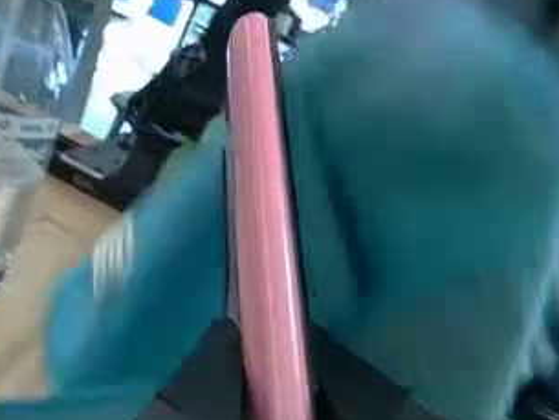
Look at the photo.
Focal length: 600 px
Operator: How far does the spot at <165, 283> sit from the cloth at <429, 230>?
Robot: 2.4 inches
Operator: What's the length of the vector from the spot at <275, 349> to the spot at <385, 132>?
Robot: 2.8 inches
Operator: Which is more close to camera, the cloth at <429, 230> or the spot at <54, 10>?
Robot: The cloth at <429, 230>
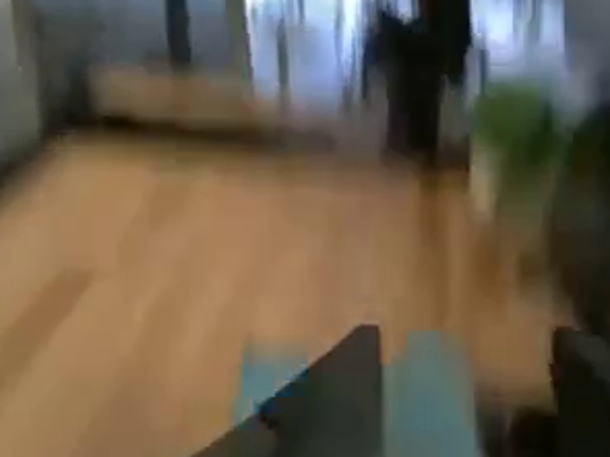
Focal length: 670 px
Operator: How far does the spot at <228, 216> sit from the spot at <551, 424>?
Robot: 12.3 inches
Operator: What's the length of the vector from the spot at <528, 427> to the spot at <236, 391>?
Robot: 6.9 inches
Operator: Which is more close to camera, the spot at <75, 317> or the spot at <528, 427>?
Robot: The spot at <528, 427>
